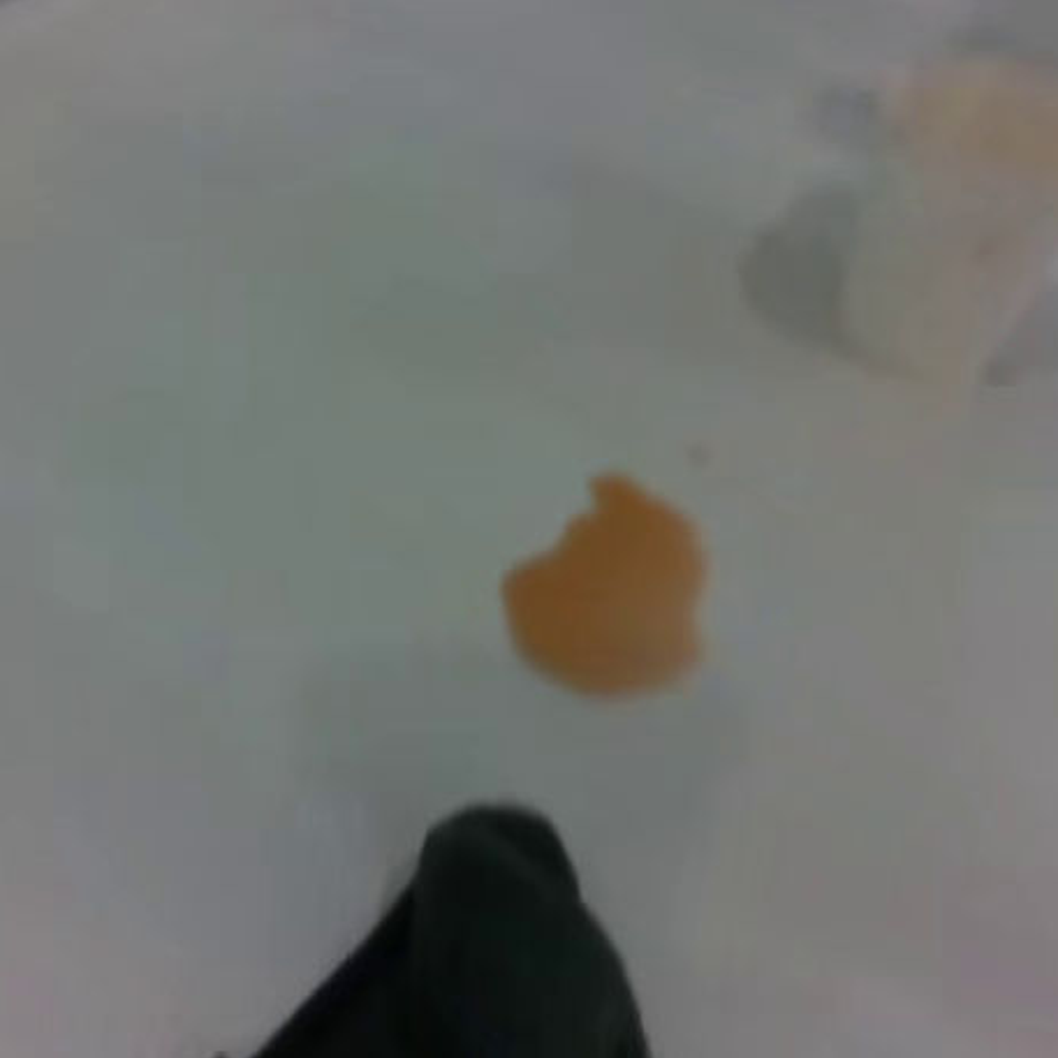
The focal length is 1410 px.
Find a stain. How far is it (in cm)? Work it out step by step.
Position in the image: (605, 607)
Endpoints: (557, 544), (691, 666)
Size in the image = √((691 - 557)² + (666 - 544)²) = 181 px
Actual size ≈ 4.9 cm
Depth = focal length × actual size / size in the image = 1410 × 4.9 / 181 = 38.2 cm
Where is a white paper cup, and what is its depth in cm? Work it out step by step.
Position in the image: (980, 186)
Endpoints: (914, 373), (1022, 68)
Size in the image = √((1022 - 914)² + (373 - 68)²) = 324 px
Actual size ≈ 9.6 cm
Depth = focal length × actual size / size in the image = 1410 × 9.6 / 324 = 41.8 cm
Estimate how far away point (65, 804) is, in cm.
31.5
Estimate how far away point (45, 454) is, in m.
0.391
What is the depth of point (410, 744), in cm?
33.4
